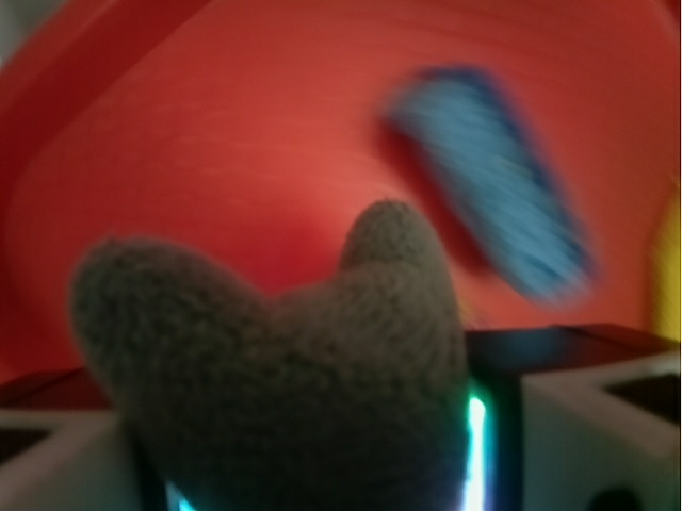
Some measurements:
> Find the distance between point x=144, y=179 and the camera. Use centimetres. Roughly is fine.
10
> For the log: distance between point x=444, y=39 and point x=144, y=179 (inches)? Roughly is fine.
4
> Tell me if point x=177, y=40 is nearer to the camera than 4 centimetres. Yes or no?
No
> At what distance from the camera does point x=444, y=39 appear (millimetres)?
98
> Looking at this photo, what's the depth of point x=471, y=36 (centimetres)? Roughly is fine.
10
